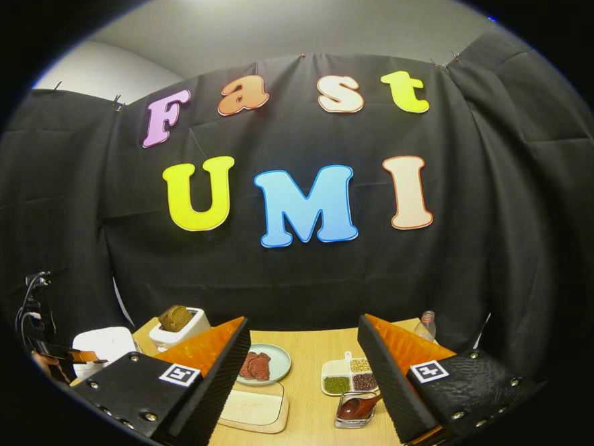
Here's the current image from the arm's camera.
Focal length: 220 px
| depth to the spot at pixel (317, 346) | 58.9 centimetres. |
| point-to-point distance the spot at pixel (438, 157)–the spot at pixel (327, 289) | 73.2 centimetres. |
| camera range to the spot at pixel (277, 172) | 75.3 centimetres. |
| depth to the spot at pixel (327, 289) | 75.5 centimetres. |
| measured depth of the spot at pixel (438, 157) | 69.3 centimetres. |
